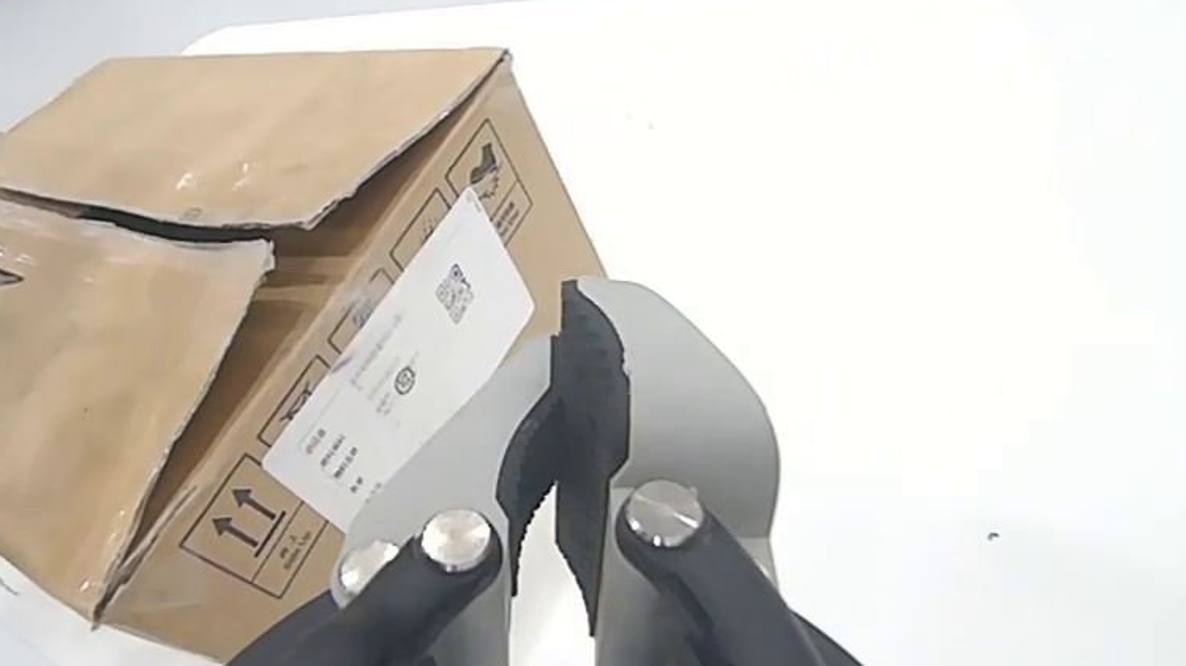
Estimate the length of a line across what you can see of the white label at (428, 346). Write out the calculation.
True size ≈ 12.5 cm
Opposite edges: (308, 502), (504, 248)
Size in pixels = √((504 - 308)² + (502 - 248)²) = 321 px
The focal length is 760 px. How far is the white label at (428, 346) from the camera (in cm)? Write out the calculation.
Depth = focal length · true size / size in pixels = 760 · 12.5 / 321 = 29.6 cm
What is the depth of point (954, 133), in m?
0.408
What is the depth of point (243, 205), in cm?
26.8
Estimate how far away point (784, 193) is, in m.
0.426
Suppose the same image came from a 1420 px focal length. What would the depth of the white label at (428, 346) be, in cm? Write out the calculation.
Depth = focal length · true size / size in pixels = 1420 · 12.5 / 321 = 55.3 cm
